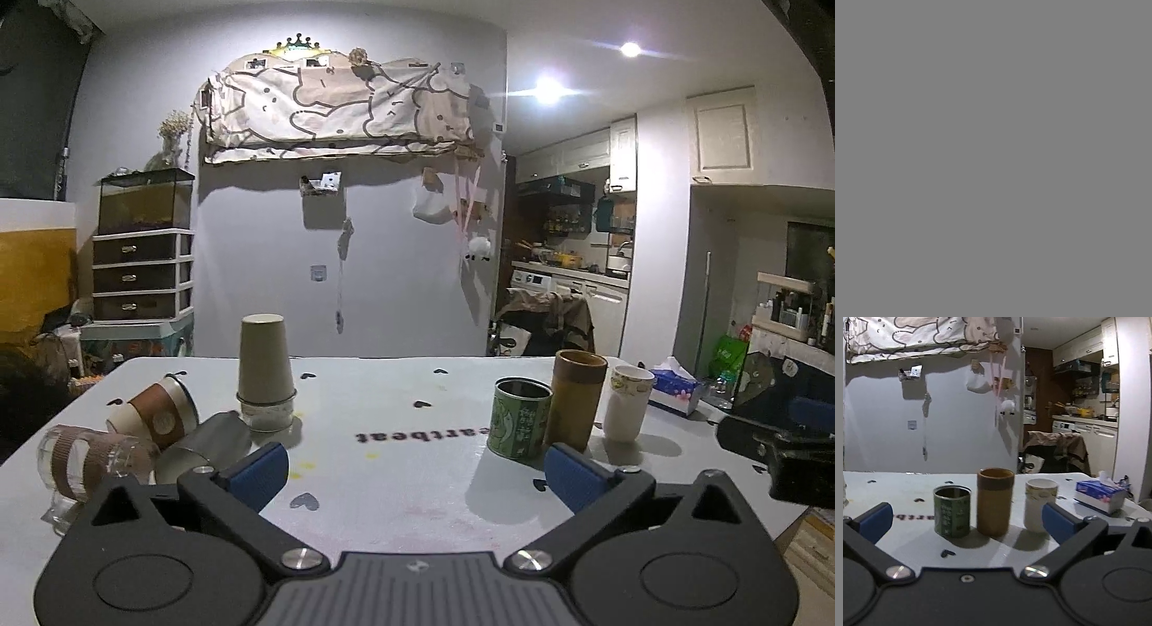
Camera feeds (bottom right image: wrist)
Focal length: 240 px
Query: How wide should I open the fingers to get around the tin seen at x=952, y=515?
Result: I'd put it at 67 millimeters.
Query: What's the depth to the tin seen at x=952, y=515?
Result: 410 millimeters from the camera.
